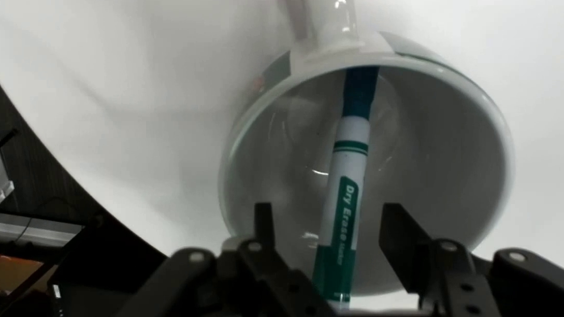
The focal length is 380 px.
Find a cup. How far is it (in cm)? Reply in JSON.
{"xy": [441, 148], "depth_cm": 19.1}
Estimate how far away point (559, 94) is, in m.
0.223
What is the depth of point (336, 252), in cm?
17.7
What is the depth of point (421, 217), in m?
0.202
